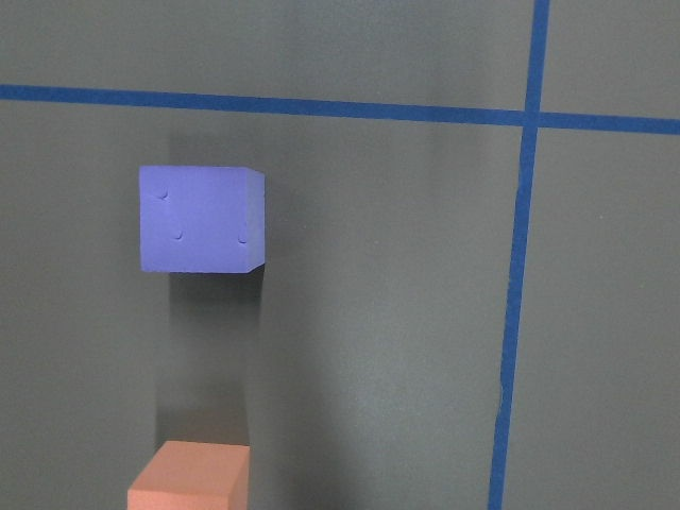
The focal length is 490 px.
Q1. The surface at (79, 114): less than 60 cm from camera? Reply YES or NO.
A1. YES

Q2. What's the 3D distance the surface at (665, 341) to the surface at (469, 225)?
A2. approximately 16.0 cm

Q3. Looking at this photo, what's the depth of the surface at (346, 396)?
A3. approximately 34.8 cm

